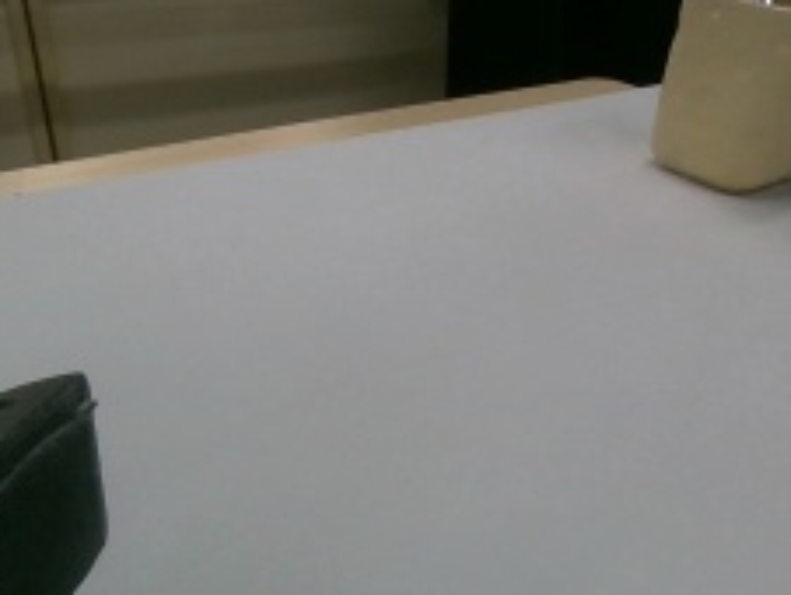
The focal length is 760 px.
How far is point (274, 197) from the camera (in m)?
0.43
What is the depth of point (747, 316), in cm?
34.6
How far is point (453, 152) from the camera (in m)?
0.51
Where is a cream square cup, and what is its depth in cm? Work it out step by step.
Position in the image: (754, 71)
Edges: (725, 186), (773, 4)
Size in pixels = √((773 - 725)² + (186 - 4)²) = 188 px
Real size ≈ 10.4 cm
Distance = focal length × real size / size in pixels = 760 × 10.4 / 188 = 42.0 cm
